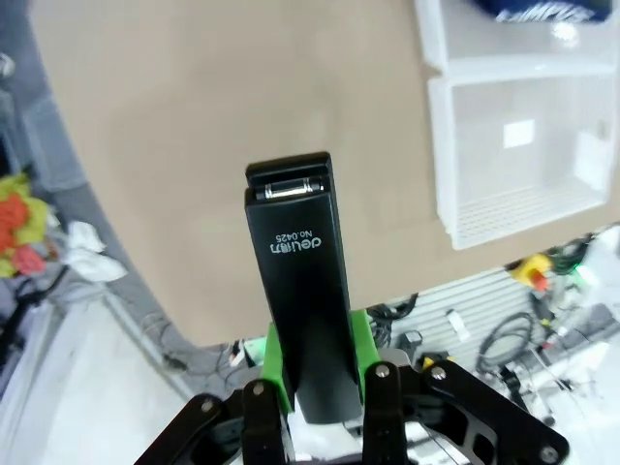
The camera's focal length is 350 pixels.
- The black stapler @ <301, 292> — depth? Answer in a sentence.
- From the viewpoint of this photo, the black stapler @ <301, 292> is 11.4 cm away.
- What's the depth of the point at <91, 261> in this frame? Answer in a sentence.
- Relative to the camera, the point at <91, 261> sits at a depth of 137.1 cm.
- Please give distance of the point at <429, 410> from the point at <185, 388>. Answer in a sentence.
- The segment joining the point at <429, 410> and the point at <185, 388> has a length of 228.1 cm.
